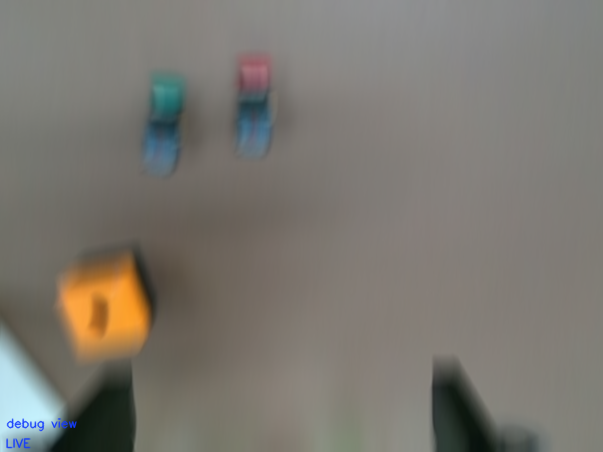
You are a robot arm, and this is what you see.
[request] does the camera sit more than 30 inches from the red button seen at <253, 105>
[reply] No
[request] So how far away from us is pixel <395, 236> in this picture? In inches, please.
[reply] 22.9
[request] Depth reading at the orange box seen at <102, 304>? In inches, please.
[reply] 21.6
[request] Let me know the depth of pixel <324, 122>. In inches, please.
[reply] 21.2
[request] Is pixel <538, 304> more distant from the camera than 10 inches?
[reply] Yes
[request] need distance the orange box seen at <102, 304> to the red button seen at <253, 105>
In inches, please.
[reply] 10.4
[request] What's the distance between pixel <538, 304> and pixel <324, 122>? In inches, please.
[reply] 13.4
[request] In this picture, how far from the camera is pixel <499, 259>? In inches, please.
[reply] 23.2
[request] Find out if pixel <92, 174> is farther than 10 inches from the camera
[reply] Yes
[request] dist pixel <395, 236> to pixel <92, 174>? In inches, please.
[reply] 13.6
